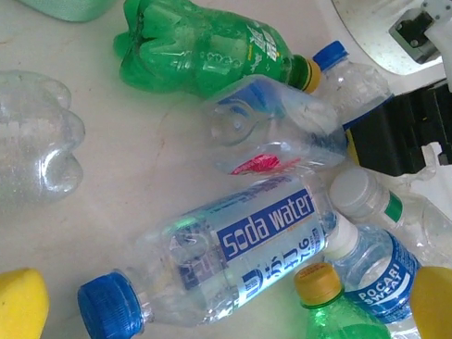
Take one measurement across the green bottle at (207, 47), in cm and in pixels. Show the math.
True span ≈ 14.0 cm
Opposite edges: (116, 37), (304, 58)
Span in the image = √((304 − 116)² + (58 − 37)²) = 189 px
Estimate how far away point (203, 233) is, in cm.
18.2
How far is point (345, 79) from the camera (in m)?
0.340
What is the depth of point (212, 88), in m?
0.236
